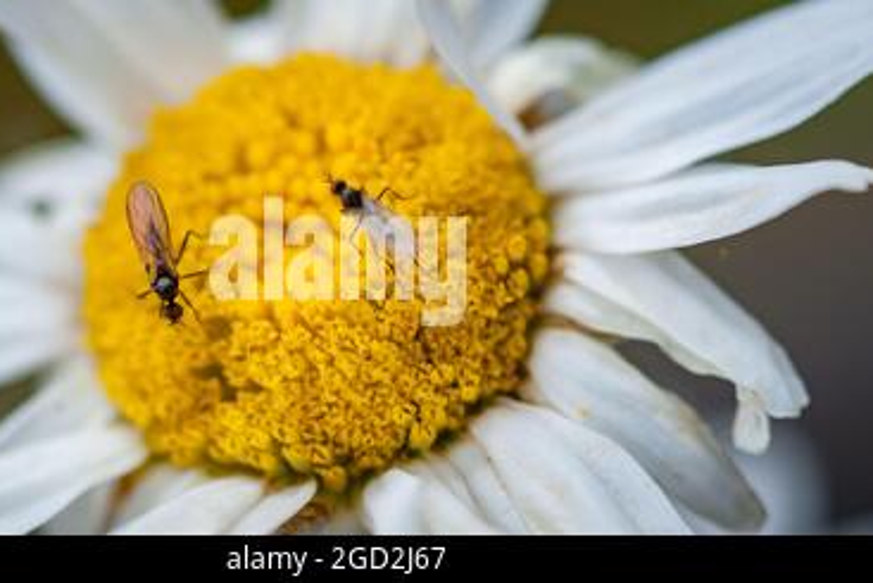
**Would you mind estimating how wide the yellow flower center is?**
~15 mm.

